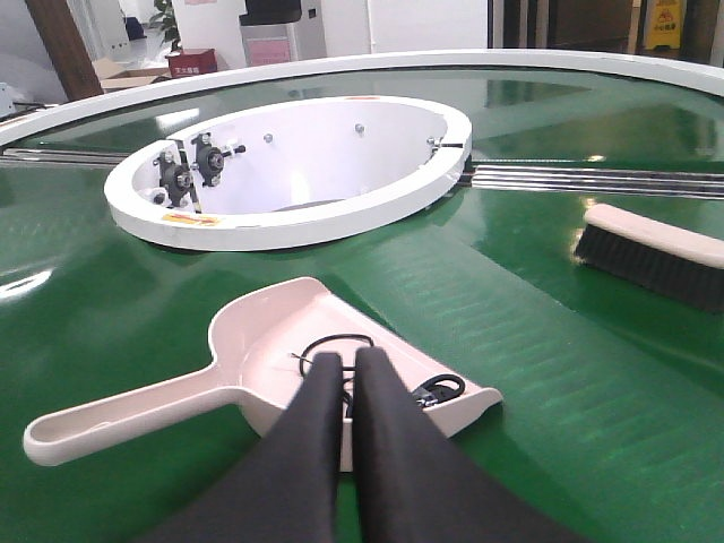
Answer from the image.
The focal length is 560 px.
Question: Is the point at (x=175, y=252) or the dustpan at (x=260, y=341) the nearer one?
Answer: The dustpan at (x=260, y=341)

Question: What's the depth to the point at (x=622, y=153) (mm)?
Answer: 854mm

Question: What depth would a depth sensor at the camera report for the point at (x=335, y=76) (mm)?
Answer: 1638mm

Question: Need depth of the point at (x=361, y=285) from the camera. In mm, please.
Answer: 589mm

